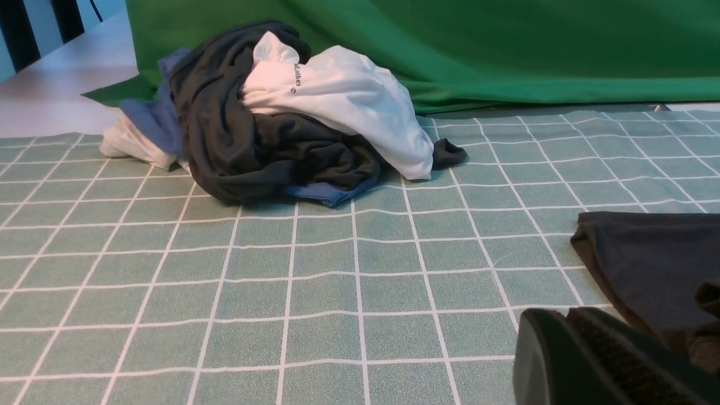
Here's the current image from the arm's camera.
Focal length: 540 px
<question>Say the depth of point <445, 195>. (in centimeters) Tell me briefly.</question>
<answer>Point <445, 195> appears at a camera distance of 46.7 cm.</answer>
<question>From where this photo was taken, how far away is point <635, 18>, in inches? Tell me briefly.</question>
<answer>From the viewpoint of this photo, point <635, 18> is 23.6 in away.</answer>
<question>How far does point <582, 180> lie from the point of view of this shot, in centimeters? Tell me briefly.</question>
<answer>The distance from the camera to point <582, 180> is 48.4 cm.</answer>
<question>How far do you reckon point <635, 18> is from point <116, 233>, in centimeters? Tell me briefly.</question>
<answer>The vector from point <635, 18> to point <116, 233> has a length of 57.1 cm.</answer>
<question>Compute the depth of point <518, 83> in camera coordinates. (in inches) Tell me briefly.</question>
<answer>In this image, the depth of point <518, 83> is roughly 24.6 in.</answer>
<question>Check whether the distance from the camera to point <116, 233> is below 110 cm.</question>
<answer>yes</answer>
